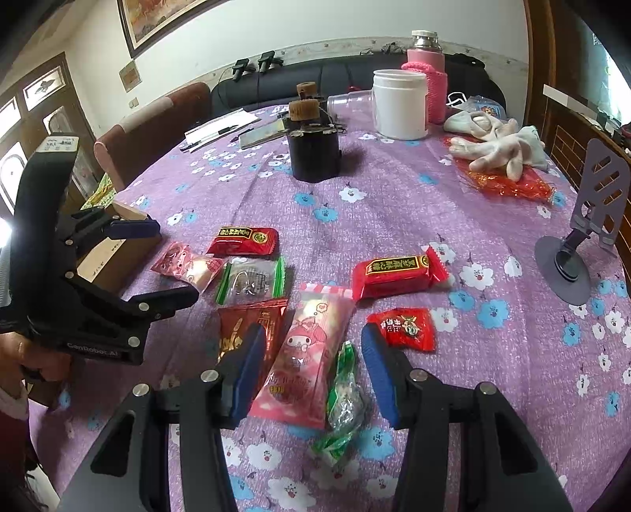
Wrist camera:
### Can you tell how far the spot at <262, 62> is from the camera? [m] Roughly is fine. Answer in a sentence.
From the viewpoint of this photo, the spot at <262, 62> is 1.11m away.

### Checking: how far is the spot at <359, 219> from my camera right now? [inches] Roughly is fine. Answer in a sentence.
The camera is separated from the spot at <359, 219> by 9in.

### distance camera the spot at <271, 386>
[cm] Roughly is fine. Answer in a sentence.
Along the camera's viewing axis, the spot at <271, 386> is 12cm out.

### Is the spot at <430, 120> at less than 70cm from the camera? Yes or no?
yes

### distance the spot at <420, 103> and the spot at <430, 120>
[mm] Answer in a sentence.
Taking depth into account, the spot at <420, 103> and the spot at <430, 120> are 89mm apart.

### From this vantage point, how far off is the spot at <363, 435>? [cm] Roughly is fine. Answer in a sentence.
The z-distance from the camera to the spot at <363, 435> is 11cm.

